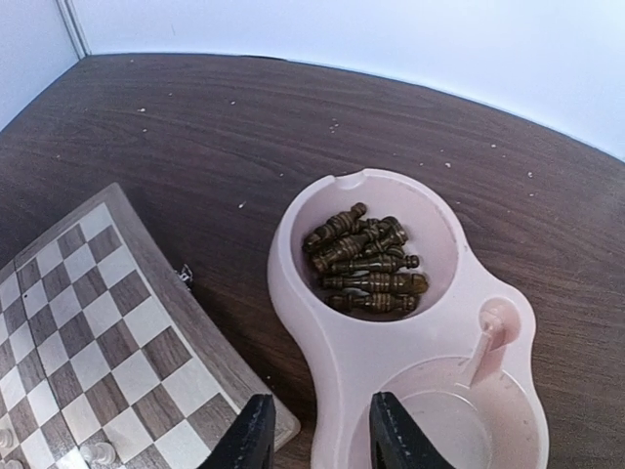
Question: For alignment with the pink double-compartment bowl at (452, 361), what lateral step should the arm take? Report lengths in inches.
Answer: right 3.2 inches

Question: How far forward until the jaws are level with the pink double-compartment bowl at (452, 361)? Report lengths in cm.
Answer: 7.3 centimetres

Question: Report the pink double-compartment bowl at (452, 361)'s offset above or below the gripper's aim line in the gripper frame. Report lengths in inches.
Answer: down 2.3 inches

